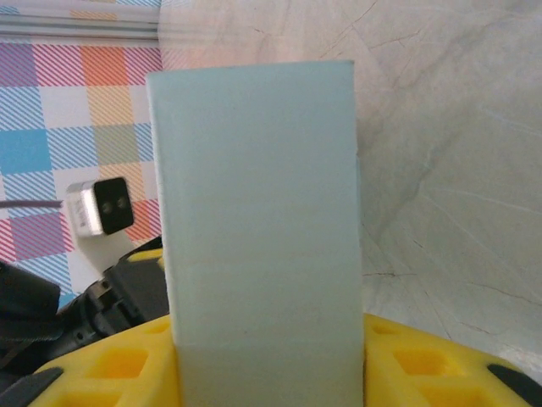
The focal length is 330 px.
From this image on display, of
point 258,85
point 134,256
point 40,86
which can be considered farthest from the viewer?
point 40,86

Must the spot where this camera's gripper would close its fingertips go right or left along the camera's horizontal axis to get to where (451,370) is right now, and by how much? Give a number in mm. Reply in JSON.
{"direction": "right", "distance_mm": 35}

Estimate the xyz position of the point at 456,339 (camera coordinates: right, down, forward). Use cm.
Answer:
(7.3, 5.2, 12.6)

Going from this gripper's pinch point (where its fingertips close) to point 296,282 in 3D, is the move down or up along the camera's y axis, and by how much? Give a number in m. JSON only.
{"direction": "up", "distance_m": 0.019}

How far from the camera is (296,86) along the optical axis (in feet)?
0.211

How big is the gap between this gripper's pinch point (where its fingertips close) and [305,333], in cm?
2.4

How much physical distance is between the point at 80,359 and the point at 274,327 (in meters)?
0.040

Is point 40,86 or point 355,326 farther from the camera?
point 40,86

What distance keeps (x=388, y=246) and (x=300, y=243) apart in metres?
0.100

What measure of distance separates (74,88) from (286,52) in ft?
2.203

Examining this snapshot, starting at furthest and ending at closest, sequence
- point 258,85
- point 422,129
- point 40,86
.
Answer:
point 40,86
point 422,129
point 258,85

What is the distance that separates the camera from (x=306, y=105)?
0.213 feet

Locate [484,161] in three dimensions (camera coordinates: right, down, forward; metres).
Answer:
(0.070, -0.014, 0.107)

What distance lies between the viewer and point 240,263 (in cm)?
6.9

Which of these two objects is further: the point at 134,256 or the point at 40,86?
the point at 40,86

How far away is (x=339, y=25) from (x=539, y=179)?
0.114m

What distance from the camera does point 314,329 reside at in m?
0.070

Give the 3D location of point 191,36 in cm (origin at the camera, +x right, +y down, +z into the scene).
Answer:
(-10.0, -22.3, 44.0)

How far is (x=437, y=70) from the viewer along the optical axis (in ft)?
0.384

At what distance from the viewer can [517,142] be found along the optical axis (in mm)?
97

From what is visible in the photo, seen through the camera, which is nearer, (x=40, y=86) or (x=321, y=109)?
(x=321, y=109)

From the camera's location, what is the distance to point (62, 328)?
26.3 centimetres

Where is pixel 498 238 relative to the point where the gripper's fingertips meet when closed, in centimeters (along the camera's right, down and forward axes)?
(7.3, -2.4, 1.3)

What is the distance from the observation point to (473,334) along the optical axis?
0.119 metres

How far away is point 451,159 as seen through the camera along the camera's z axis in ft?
0.385

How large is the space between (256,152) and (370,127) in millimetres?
103

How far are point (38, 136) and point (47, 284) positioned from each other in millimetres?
550
